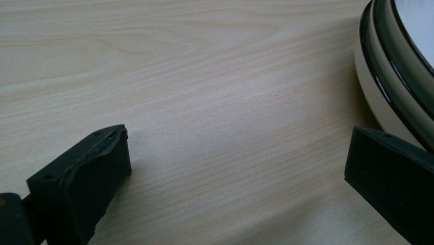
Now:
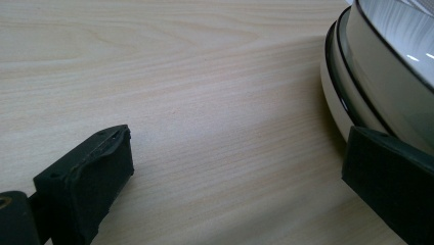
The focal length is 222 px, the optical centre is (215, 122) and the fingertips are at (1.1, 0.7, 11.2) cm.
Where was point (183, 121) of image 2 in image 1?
[204, 129]
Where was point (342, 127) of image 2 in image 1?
[384, 122]
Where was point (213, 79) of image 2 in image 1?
[234, 80]
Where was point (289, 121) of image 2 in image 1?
[321, 121]
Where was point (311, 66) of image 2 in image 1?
[343, 55]
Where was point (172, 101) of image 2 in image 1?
[191, 108]
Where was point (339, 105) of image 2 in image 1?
[380, 98]
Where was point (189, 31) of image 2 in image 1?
[205, 30]
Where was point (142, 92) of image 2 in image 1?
[159, 101]
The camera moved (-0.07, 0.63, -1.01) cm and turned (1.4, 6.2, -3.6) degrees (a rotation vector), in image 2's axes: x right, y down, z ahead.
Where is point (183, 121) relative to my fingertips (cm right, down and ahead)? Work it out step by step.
In image 1: (204, 129)
Lens distortion: small
Corrected for the turn = (204, 129) rotated by (-1.4, -6.2, 3.6) degrees = (179, 133)
Shift in y = 133 - 121 = 12 px
Pixels from centre = 133 - 122 = 11 px
Depth = (focal length * move down - pixels from centre * move ahead) / shift = (222 * 0.63 - 11 * (-1.01)) / 12 = (139.86 - (-11.11)) / 12 = 150.97 / 12 = 12.6 cm
Right of the camera = (x - centre x) * depth / focal length = (183 - 215) * 12.6 / 222 = -1.8 cm
Down from the camera = (y - centre y) * depth / focal length = (121 - 122) * 12.6 / 222 = -0.1 cm
Offset = (right, down, depth) - fingertips = (-1.8, -0.1, 12.6) - (1.1, 0.7, 11.2) = (-2.9, -0.8, 1.4) cm
Is that point where the fingertips would close? maybe
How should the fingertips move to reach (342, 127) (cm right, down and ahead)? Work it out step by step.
In image 1: (384, 122)
Lens distortion: small
Corrected for the turn = (384, 122) rotated by (-1.4, -6.2, 3.6) degrees = (348, 136)
Shift in y = 136 - 127 = 9 px, too small to triangulate
Depth ~ 11.6 cm
Right of the camera = (x - centre x) * depth / focal length = (342 - 215) * 11.6 / 222 = 6.6 cm
Down from the camera = (y - centre y) * depth / focal length = (127 - 122) * 11.6 / 222 = 0.3 cm
Offset = (right, down, depth) - fingertips = (6.6, 0.3, 11.6) - (1.1, 0.7, 11.2) = (5.5, -0.4, 0.4) cm
Is that point where the fingertips would close? no
